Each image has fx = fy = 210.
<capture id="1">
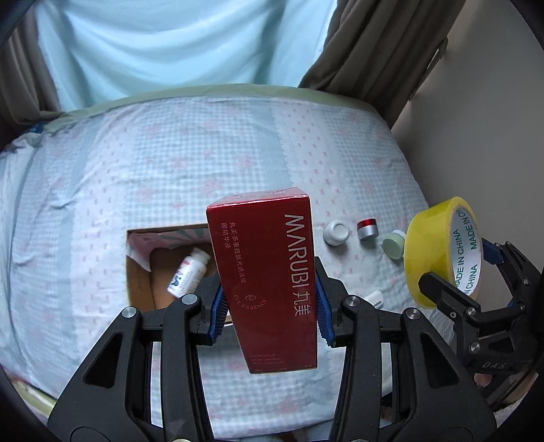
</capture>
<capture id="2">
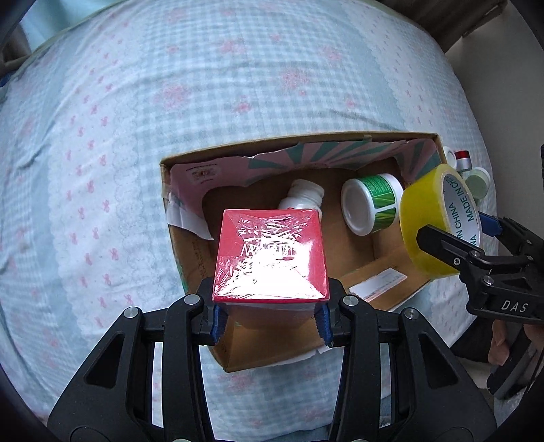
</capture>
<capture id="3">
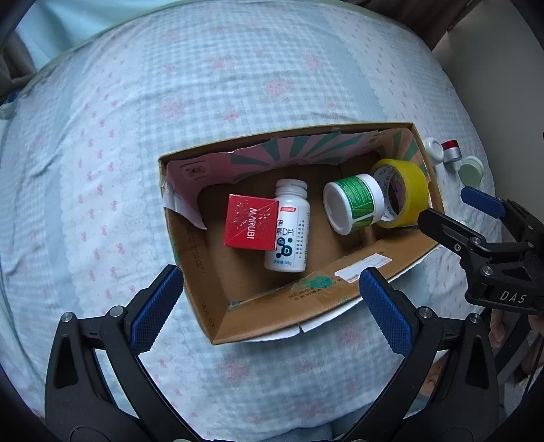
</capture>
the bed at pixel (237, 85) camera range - 28.8cm
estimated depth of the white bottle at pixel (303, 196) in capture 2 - 21.5cm
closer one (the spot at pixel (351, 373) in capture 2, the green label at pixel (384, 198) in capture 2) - the spot at pixel (351, 373) in capture 2
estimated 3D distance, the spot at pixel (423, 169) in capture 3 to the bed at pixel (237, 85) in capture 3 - 30.3cm
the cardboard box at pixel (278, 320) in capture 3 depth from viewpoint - 16.8cm
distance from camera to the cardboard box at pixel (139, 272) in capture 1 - 32.4cm
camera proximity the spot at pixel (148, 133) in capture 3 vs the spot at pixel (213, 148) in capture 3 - the spot at pixel (213, 148) in capture 3
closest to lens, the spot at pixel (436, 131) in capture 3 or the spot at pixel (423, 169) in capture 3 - the spot at pixel (423, 169) in capture 3
